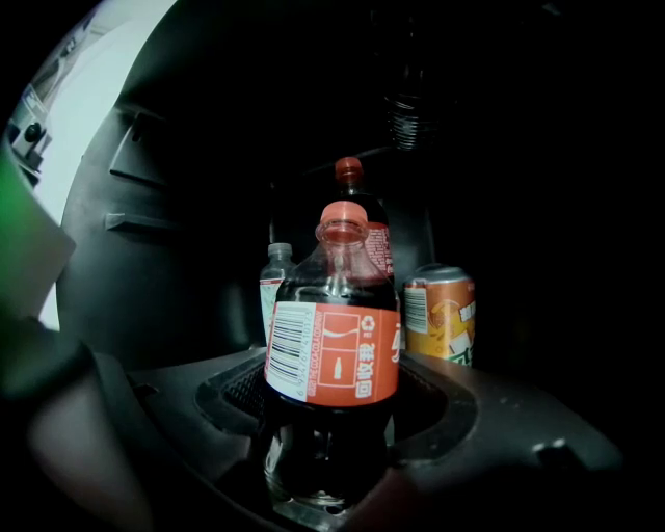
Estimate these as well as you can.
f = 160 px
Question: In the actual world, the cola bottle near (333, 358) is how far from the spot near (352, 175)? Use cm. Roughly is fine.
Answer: 17

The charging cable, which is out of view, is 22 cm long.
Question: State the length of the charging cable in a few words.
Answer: 22 cm

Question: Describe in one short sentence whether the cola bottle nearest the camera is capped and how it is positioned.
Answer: It is capped and standing upright.

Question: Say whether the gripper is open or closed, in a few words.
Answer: It can't be told clearly

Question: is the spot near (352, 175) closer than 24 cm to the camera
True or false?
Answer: True.

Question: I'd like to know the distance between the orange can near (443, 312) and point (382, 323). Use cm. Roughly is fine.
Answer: 7

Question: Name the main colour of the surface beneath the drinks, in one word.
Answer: Black

